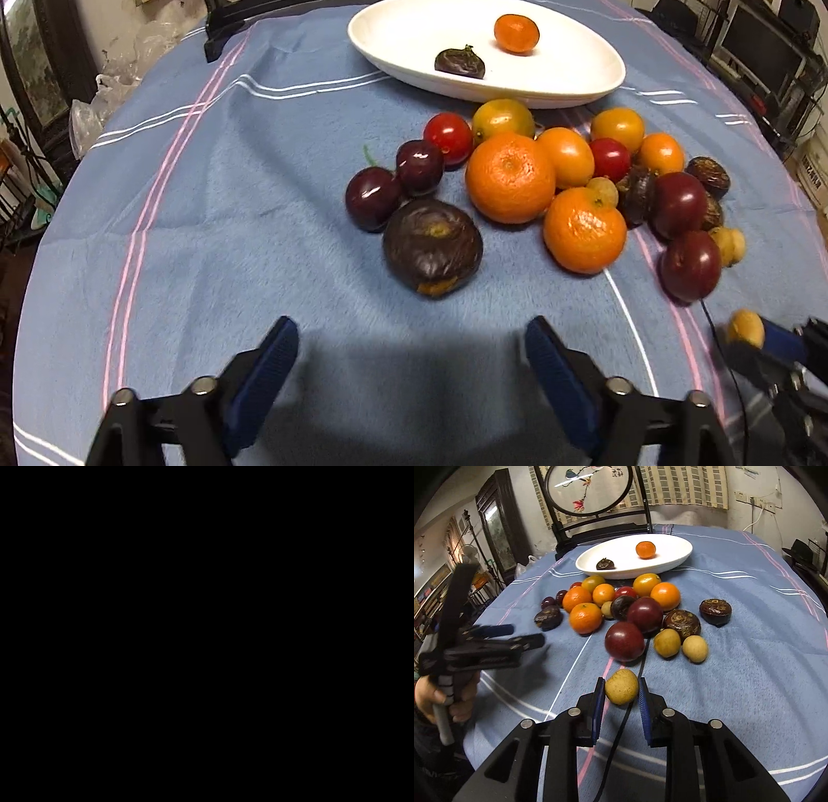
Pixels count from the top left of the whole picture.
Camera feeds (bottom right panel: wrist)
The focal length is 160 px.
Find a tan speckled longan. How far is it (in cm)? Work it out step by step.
Pixel: (621, 685)
Edges: (609, 700), (636, 675)
Apparent span = √((636 − 609)² + (700 − 675)²) = 37 px
Physical span ≈ 2.7 cm
Distance = focal length × physical span ÷ apparent span = 160 × 2.7 ÷ 37 = 11.7 cm
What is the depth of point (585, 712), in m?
0.080
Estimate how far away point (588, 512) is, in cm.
39.5
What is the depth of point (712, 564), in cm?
25.4
